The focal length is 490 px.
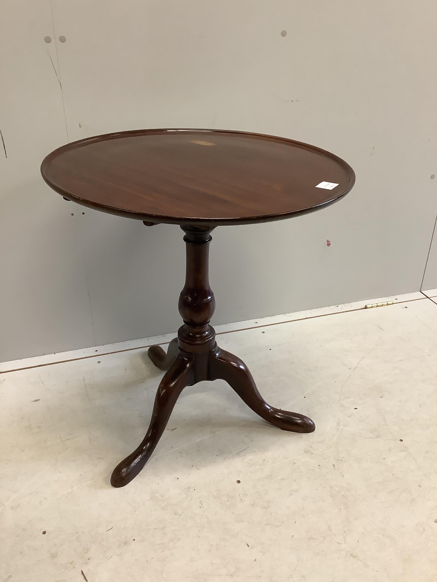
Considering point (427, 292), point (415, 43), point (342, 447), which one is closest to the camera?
point (342, 447)

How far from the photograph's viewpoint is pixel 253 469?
4.68 feet

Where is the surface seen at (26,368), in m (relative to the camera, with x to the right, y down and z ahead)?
(-0.71, 0.29, 1.82)

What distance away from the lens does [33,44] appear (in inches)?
56.0

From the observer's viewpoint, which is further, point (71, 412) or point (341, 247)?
point (341, 247)

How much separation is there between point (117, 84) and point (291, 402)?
1.18 metres

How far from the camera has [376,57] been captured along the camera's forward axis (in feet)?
5.90

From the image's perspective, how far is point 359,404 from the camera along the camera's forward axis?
168 centimetres

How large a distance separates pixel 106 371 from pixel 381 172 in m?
1.34

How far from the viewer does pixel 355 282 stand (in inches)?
87.9

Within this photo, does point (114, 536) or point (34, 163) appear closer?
point (114, 536)

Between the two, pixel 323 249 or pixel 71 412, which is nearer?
pixel 71 412

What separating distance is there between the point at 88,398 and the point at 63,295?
1.27 ft

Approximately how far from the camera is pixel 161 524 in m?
1.26

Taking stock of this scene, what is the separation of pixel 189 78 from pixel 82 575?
1.44 metres

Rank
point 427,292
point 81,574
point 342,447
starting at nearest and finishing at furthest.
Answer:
point 81,574, point 342,447, point 427,292

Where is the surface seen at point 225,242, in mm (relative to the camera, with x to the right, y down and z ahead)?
(28, -186, 1905)

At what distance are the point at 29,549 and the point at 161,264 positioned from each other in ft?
3.32

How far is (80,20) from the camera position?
4.71ft

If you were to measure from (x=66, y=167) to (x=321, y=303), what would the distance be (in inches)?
54.5

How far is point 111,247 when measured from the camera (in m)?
1.76

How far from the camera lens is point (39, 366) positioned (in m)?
1.83

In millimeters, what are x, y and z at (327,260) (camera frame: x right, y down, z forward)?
(471, -132, 2119)
